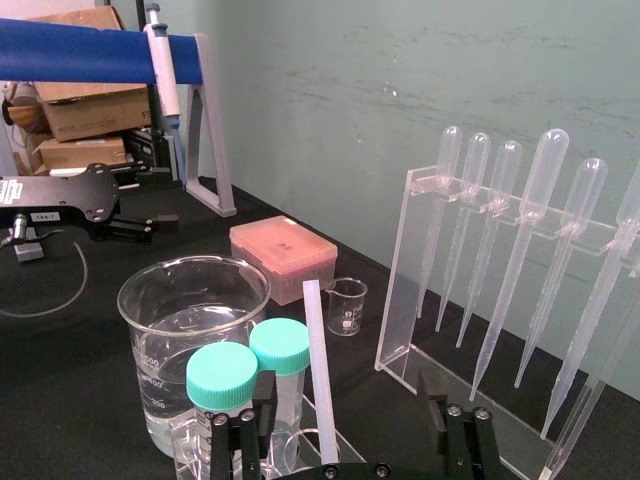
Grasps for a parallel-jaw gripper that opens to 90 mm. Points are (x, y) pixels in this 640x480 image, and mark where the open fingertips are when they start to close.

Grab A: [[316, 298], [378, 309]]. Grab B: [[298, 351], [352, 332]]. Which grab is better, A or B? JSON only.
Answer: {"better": "A", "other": "finger_hits_object"}

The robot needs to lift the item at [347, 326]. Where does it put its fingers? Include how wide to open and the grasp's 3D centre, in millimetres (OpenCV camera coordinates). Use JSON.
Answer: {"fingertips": [[316, 306], [373, 314]], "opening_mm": 61, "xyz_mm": [22, 67, 413]}

